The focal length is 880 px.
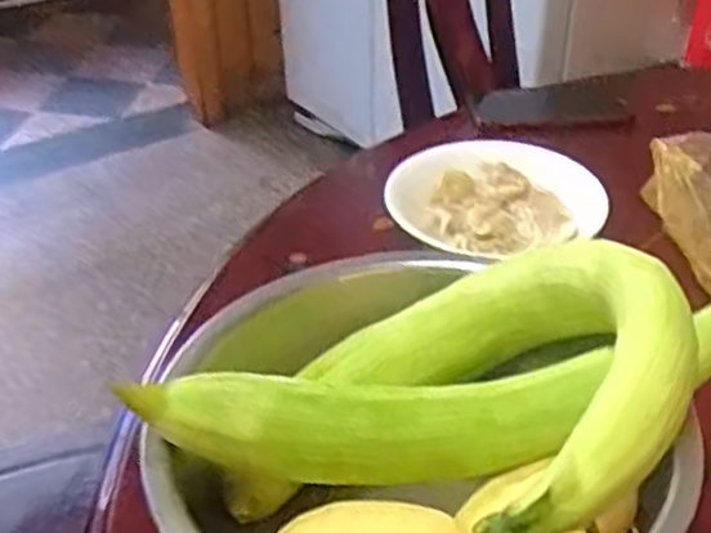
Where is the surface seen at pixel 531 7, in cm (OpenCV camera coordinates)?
(43.9, -64.2, 217.8)

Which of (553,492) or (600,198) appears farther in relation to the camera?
(600,198)

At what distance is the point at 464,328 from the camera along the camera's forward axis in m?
0.522

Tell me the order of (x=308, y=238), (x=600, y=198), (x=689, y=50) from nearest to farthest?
1. (x=600, y=198)
2. (x=308, y=238)
3. (x=689, y=50)

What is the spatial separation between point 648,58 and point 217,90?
1354mm

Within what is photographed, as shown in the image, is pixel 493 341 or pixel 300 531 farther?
pixel 493 341

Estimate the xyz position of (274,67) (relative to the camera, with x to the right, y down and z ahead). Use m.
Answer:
(-0.238, -0.611, 2.816)

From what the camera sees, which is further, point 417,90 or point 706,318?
point 417,90

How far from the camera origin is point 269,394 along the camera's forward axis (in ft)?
1.458

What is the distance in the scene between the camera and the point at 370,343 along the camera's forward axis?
0.529 metres

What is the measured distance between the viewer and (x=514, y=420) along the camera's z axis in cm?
46.1

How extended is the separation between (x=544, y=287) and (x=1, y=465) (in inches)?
29.44

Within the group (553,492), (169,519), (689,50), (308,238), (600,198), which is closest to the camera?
(553,492)

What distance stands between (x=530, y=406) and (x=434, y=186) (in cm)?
29.4

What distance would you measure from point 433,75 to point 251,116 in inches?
72.23

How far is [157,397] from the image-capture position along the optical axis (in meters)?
0.437

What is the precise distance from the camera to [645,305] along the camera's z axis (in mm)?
396

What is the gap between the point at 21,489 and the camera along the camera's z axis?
102.1cm

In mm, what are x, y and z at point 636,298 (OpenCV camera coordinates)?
(134, 15, 405)

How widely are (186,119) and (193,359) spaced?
2.377 meters

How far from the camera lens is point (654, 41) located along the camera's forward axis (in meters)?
1.799

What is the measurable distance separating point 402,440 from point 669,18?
1579 millimetres

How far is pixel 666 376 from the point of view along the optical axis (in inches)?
14.69
